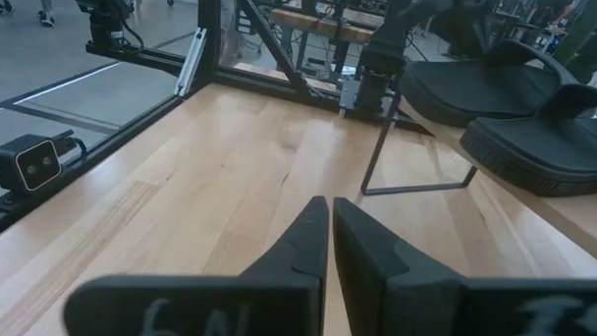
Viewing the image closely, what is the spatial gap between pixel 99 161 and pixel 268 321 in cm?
44.8

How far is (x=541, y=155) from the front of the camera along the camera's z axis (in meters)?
0.215

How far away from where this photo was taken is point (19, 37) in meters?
2.909

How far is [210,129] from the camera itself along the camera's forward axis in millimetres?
523

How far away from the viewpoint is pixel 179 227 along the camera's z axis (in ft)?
1.098

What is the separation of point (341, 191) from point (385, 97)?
1.027 feet

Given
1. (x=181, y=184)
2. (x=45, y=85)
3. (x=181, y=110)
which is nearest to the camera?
(x=181, y=184)

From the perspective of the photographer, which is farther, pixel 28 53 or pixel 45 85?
pixel 28 53

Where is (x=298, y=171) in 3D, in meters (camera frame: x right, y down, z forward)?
(-0.001, 0.005, 0.467)

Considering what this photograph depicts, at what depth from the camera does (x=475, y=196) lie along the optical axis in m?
0.503

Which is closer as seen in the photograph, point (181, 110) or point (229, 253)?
point (229, 253)

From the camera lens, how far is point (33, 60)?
2.550 m

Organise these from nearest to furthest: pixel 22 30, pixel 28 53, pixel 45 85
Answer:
pixel 45 85 → pixel 28 53 → pixel 22 30

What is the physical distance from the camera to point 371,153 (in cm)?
55.5

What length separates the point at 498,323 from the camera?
0.036m

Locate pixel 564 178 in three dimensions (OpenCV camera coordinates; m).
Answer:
(0.174, 0.007, 0.207)

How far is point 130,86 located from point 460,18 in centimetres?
260.7

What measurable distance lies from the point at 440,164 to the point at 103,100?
91.67 inches

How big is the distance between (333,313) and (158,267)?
6.44 inches

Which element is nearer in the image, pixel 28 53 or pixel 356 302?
pixel 356 302

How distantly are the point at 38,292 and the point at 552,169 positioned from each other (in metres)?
0.389

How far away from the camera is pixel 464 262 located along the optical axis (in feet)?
1.221

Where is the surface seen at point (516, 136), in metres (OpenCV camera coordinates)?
(0.163, -0.024, 0.236)
